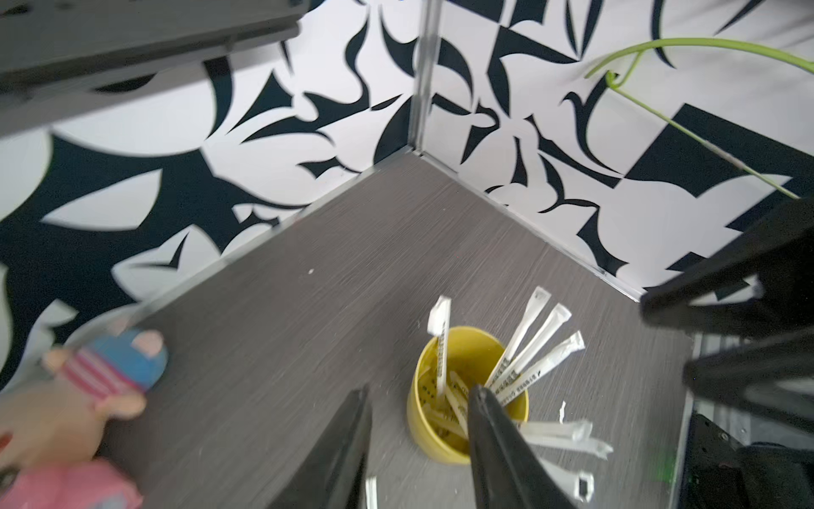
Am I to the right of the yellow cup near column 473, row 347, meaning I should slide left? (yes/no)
No

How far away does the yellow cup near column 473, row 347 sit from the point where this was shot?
Roughly 33.0 cm

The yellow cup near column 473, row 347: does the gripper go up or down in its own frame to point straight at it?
Down

